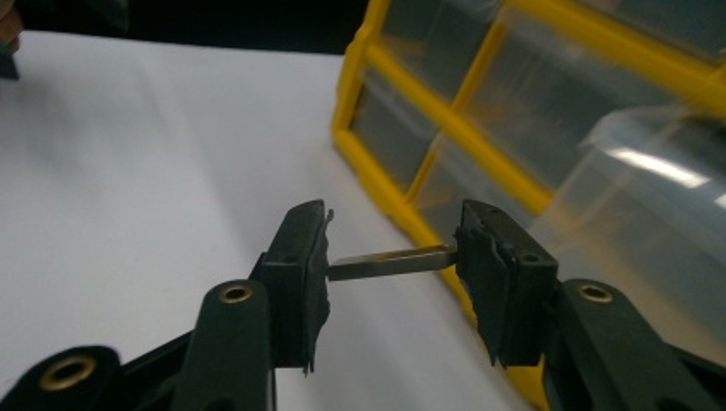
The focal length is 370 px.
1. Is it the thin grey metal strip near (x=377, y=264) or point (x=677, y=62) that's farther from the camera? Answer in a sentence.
Of the thin grey metal strip near (x=377, y=264) and point (x=677, y=62), the one sitting further away is point (x=677, y=62).
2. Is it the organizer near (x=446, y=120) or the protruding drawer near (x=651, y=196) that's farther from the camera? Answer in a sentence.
Of the organizer near (x=446, y=120) and the protruding drawer near (x=651, y=196), the one sitting further away is the organizer.
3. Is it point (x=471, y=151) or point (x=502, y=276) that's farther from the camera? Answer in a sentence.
Of point (x=471, y=151) and point (x=502, y=276), the one sitting further away is point (x=471, y=151).
